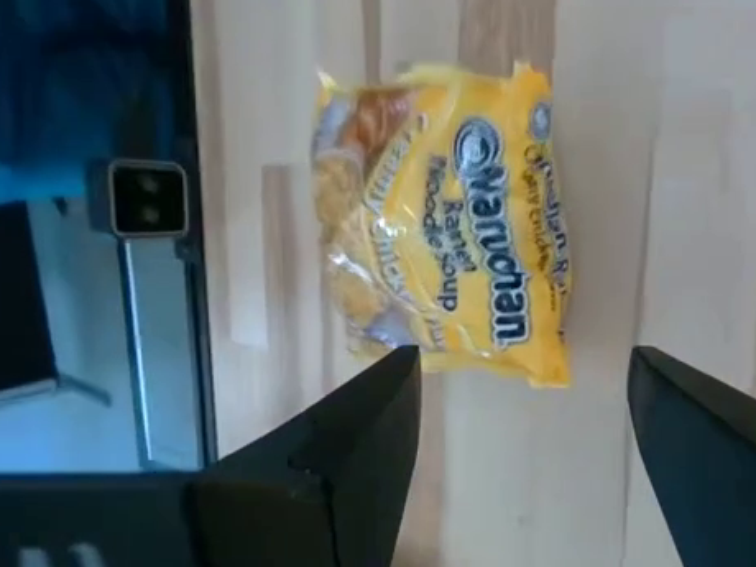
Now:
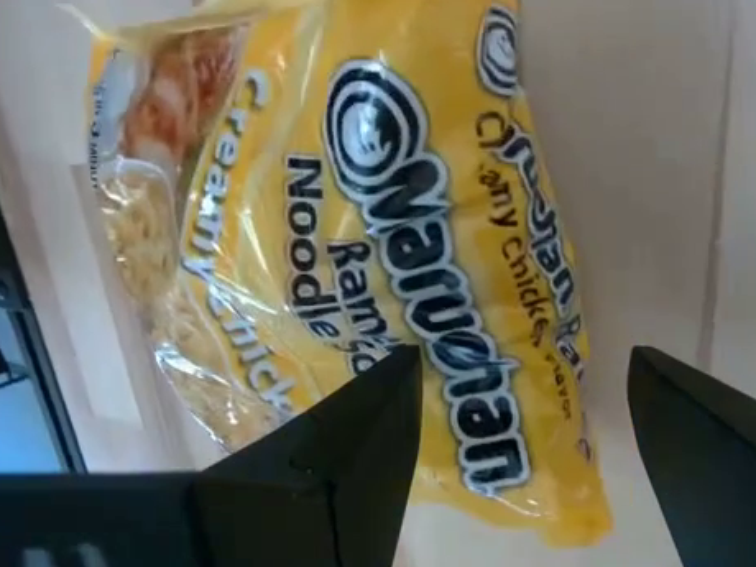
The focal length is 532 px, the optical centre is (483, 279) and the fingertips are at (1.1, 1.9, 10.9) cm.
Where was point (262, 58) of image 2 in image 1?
[425, 107]
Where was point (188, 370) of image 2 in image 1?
[345, 266]
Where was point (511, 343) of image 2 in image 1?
[528, 265]
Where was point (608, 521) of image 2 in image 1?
[568, 378]
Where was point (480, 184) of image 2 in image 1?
[523, 180]
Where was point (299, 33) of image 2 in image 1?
[446, 99]
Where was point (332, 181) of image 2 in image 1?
[451, 170]
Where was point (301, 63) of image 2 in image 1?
[445, 113]
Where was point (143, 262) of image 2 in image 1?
[335, 202]
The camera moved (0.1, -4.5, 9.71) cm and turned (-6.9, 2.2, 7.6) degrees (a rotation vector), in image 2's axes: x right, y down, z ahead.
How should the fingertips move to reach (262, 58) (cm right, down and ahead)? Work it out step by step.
In image 1: (425, 107)
Lens distortion: small
With the camera's turn undone = (425, 107) rotated by (6.9, -2.2, -7.6) degrees = (373, 43)
Parallax in x = 373 - 262 = 111 px
Pixels from centre = 373 - 483 = -110 px
Depth = (focal length * move right - pixels from centre * move ahead) / parallax = (532 * 0.1 - (-110) * 9.71) / 111 = (53.2 - (-1068.1)) / 111 = 1121.3 / 111 = 10.1 cm
Right of the camera = (x - centre x) * depth / focal length = (262 - 483) * 10.1 / 532 = -4.2 cm
Down from the camera = (y - centre y) * depth / focal length = (58 - 279) * 10.1 / 532 = -4.2 cm
From the fingertips = (right, down, depth) - fingertips = (-4.2, -4.2, 10.1) - (1.1, 1.9, 10.9) = (-5.3, -6.1, -0.8) cm
Would the fingertips close on that exact spot? no
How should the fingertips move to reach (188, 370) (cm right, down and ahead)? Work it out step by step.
In image 1: (345, 266)
Lens distortion: small
With the camera's turn undone = (345, 266) rotated by (6.9, -2.2, -7.6) degrees = (317, 221)
Parallax in y = 221 - 370 = -149 px
Pixels from centre = 221 - 279 = -58 px
Depth = (focal length * move down - pixels from centre * move ahead) / parallax = (532 * (-4.5) - (-58) * 9.71) / (-149) = (-2394 - (-563.18)) / (-149) = -1830.82 / (-149) = 12.3 cm
Right of the camera = (x - centre x) * depth / focal length = (188 - 483) * 12.3 / 532 = -6.8 cm
Down from the camera = (y - centre y) * depth / focal length = (370 - 279) * 12.3 / 532 = 2.1 cm
From the fingertips = (right, down, depth) - fingertips = (-6.8, 2.1, 12.3) - (1.1, 1.9, 10.9) = (-7.9, 0.2, 1.4) cm
Would the fingertips close on that exact spot? no
